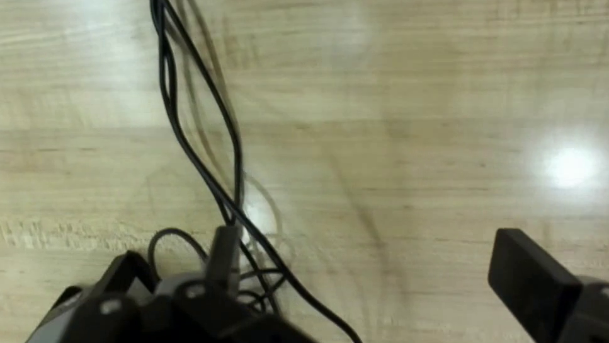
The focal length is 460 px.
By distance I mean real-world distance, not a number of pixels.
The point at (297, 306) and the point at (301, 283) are 0.5in apart.
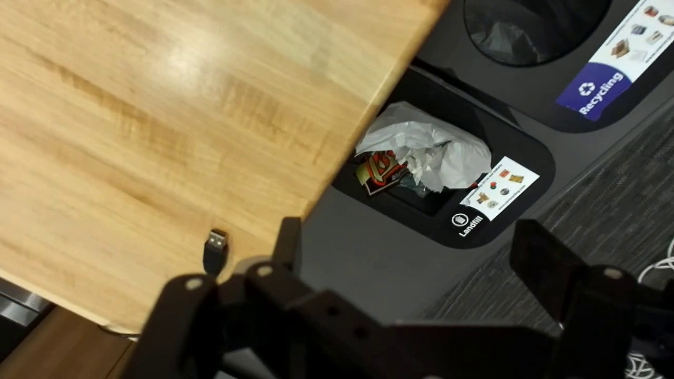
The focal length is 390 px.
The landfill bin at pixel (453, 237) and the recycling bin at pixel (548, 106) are 12.7in apart.
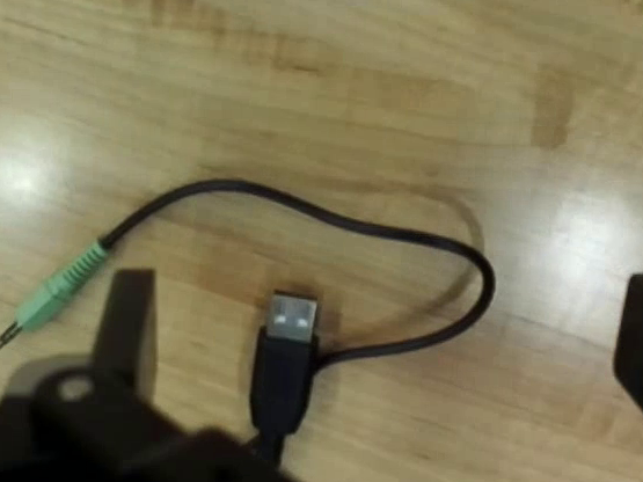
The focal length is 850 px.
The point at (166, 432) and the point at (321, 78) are 4.9in apart.
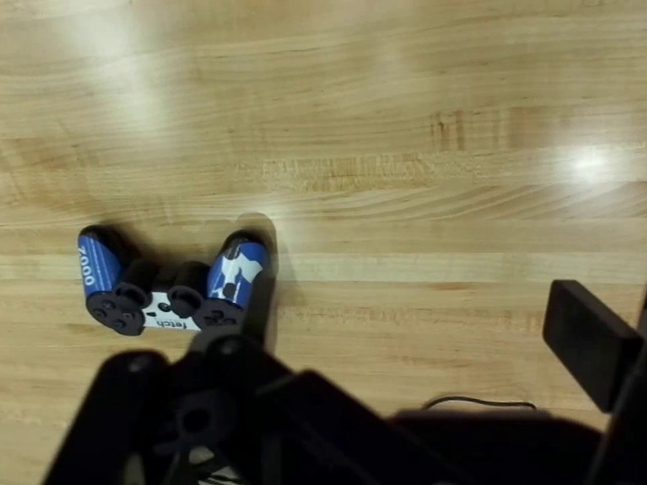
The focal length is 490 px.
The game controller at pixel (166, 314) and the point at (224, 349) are 11.6in apart.
